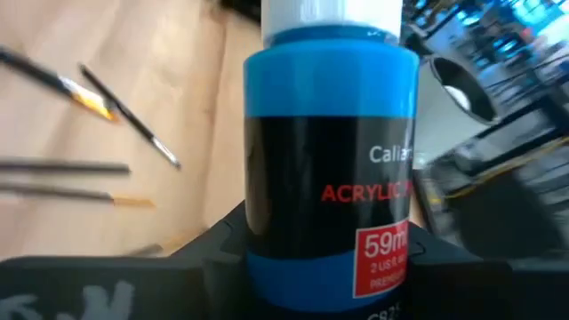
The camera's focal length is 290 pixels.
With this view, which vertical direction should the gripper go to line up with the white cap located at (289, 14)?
Up.

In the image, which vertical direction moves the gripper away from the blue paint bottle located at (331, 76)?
Down.

